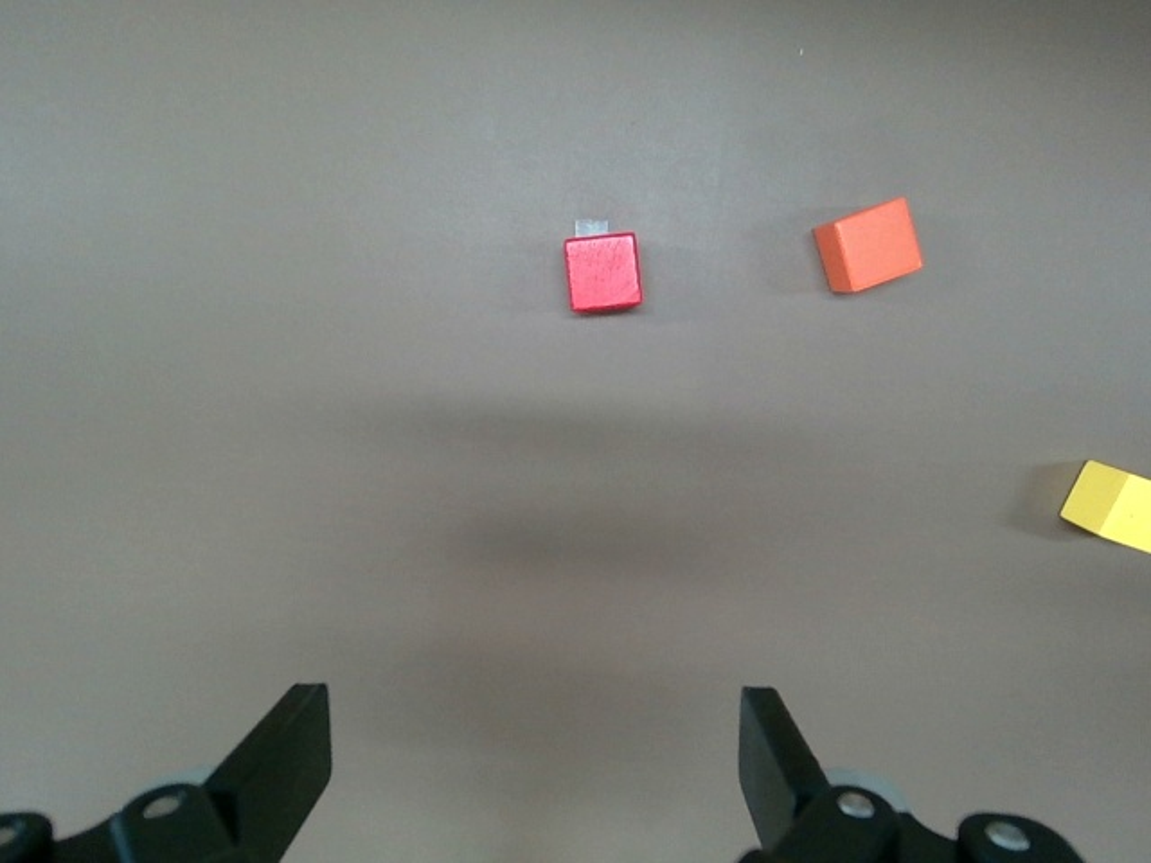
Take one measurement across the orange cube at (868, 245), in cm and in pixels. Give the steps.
True size ≈ 5.1 cm
Edge pixels: (857, 213), (881, 284)
Apparent size = √((881 - 857)² + (284 - 213)²) = 75 px
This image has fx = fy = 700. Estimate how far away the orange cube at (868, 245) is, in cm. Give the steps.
Depth = focal length · true size / apparent size = 700 · 5.1 / 75 = 47.6 cm
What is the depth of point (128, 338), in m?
0.542
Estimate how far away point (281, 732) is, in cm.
12.6
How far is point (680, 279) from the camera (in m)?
0.523
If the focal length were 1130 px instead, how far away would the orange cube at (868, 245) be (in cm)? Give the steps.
Depth = focal length · true size / apparent size = 1130 · 5.1 / 75 = 76.8 cm
